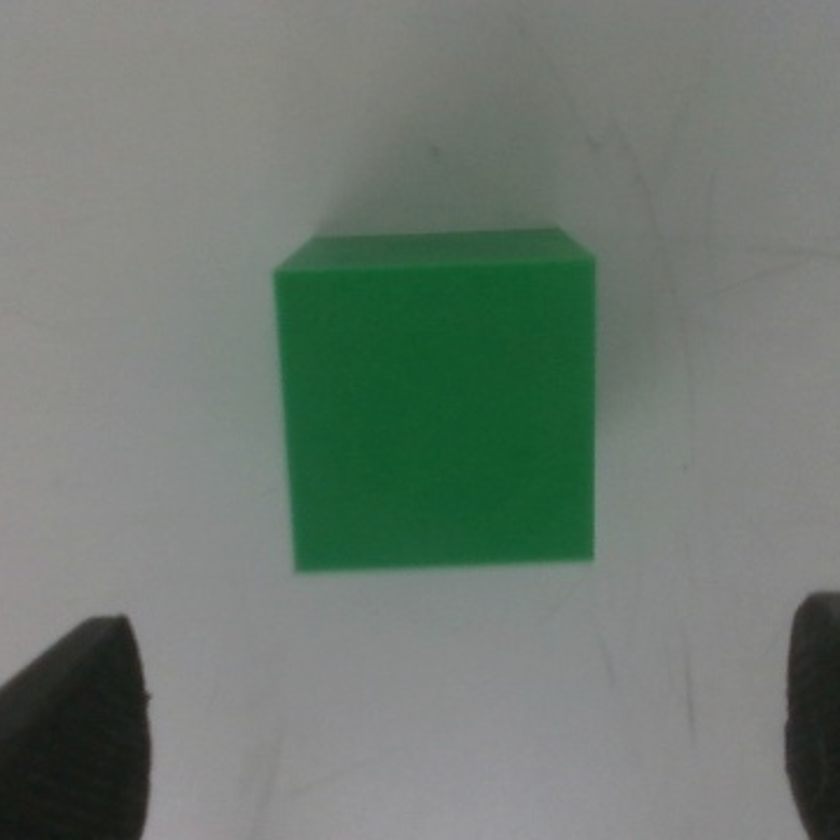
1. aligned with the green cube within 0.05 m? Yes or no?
yes
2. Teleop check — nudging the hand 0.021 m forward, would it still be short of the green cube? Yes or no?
yes
